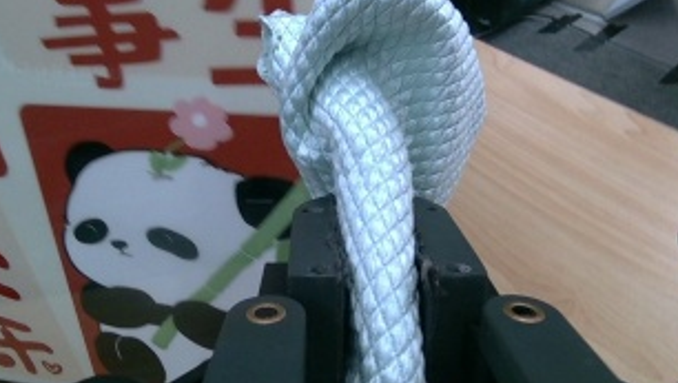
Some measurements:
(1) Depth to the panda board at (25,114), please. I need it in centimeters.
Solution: 17.3
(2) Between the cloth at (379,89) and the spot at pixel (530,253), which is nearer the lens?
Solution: cloth at (379,89)
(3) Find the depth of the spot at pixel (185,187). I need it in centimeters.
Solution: 18.0
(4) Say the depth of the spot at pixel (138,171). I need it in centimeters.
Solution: 17.9
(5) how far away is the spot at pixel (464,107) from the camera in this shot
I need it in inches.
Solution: 4.1
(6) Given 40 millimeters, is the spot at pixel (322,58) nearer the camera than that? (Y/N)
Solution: N
